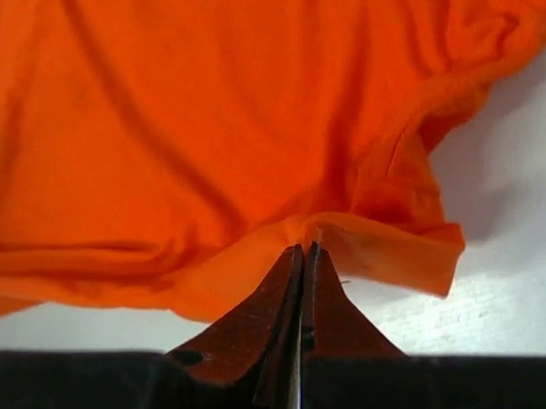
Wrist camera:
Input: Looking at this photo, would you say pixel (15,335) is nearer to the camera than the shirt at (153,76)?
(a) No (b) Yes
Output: (a)
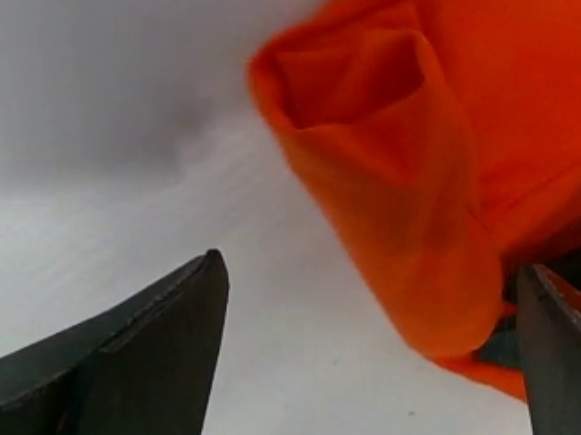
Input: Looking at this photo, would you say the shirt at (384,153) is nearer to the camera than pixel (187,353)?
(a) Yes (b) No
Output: (b)
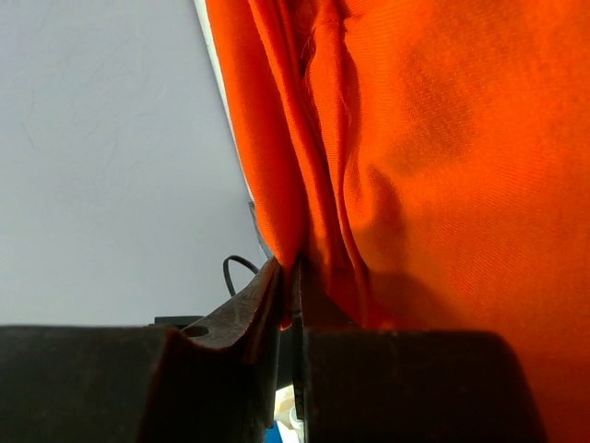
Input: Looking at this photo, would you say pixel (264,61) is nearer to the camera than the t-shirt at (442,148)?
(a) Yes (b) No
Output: (b)
